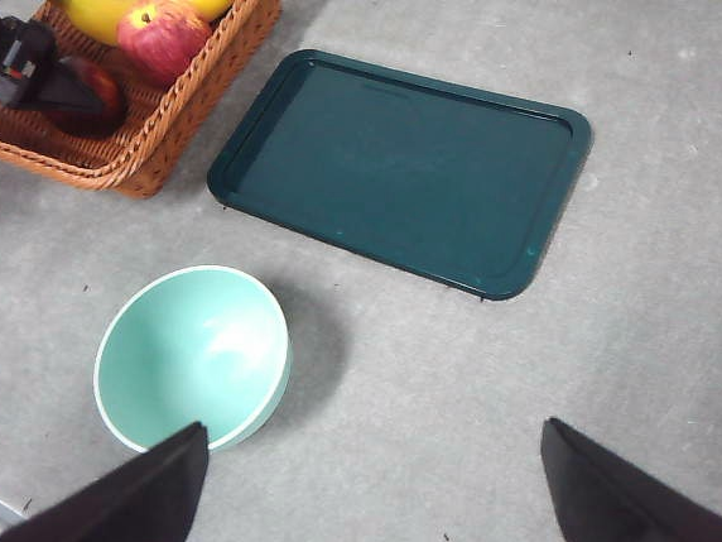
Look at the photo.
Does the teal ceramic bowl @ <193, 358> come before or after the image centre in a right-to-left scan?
After.
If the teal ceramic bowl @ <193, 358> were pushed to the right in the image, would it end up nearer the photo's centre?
Yes.
